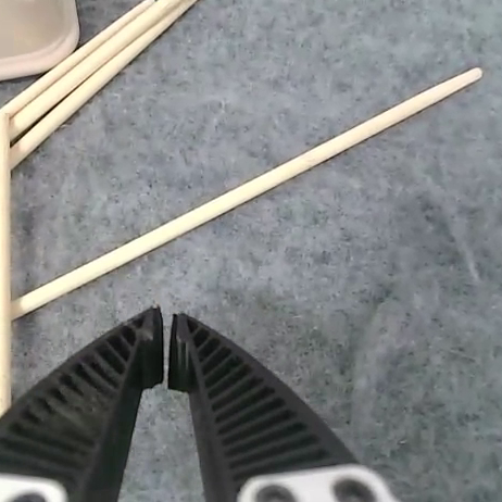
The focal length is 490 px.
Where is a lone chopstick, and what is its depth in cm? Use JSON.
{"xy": [253, 193], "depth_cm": 17.0}
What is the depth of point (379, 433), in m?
0.142
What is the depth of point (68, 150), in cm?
18.0
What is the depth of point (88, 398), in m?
0.097
